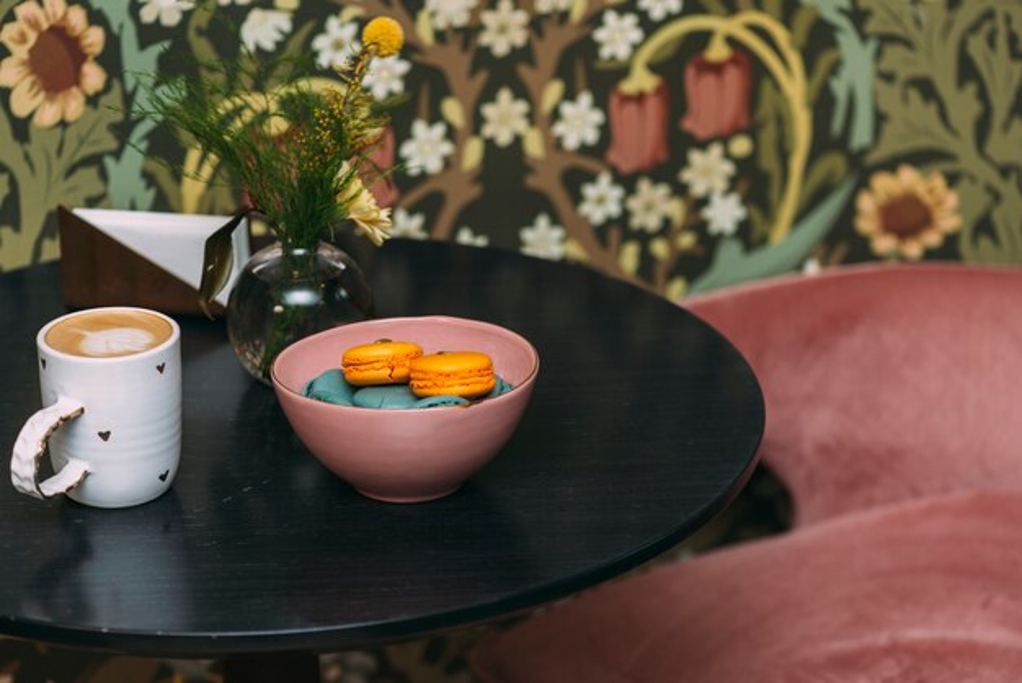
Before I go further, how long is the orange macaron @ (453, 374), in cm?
About 4.4cm.

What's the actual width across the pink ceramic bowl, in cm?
About 12.6cm.

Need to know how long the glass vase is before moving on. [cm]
About 8.7cm.

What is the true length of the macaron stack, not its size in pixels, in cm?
About 11.1cm.

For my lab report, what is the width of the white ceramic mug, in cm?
About 7.4cm.

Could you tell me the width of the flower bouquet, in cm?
About 11.5cm.

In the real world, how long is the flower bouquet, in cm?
About 18.6cm.

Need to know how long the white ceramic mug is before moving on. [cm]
About 10.4cm.

